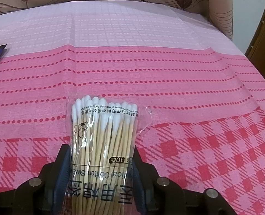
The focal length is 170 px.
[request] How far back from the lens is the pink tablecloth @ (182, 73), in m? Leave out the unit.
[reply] 0.202
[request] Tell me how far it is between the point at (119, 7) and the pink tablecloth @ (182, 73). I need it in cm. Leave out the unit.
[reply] 22.5
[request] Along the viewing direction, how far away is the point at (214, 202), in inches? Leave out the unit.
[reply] 2.6
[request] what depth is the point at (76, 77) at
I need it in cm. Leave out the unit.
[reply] 16.9
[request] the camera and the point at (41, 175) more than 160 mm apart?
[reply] No
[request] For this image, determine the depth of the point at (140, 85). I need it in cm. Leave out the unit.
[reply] 17.6
